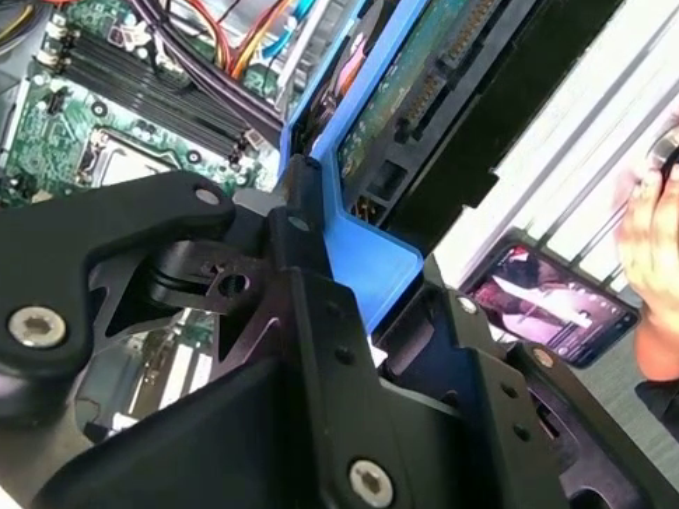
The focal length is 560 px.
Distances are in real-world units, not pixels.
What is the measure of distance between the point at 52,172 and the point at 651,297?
502 millimetres

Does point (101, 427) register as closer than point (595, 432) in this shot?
No

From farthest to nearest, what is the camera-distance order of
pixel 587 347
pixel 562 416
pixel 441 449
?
pixel 587 347, pixel 562 416, pixel 441 449

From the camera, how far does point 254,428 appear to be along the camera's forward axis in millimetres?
72

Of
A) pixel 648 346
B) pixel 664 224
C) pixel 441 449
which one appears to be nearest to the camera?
pixel 441 449

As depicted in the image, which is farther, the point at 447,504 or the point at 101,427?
the point at 101,427

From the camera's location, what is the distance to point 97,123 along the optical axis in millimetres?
393

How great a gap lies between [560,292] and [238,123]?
312mm

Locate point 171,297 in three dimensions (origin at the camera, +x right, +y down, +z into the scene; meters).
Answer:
(-0.032, 0.008, 0.103)

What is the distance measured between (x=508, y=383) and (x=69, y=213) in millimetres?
79

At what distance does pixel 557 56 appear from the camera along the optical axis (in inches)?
4.52

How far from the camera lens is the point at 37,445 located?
6.4cm

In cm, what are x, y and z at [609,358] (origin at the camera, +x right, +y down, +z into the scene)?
(79.3, 30.7, 166.5)

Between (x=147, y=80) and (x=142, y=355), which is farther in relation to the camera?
(x=142, y=355)

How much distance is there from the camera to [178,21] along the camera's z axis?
37.1cm

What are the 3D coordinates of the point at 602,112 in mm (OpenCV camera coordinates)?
(198, -107, 426)

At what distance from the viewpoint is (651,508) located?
9.1 cm

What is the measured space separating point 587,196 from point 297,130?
326 millimetres

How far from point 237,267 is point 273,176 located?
1.040 ft

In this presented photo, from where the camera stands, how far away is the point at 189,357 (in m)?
0.48

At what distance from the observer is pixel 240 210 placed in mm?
118

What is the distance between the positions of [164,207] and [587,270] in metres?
0.47

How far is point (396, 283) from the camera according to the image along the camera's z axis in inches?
5.21
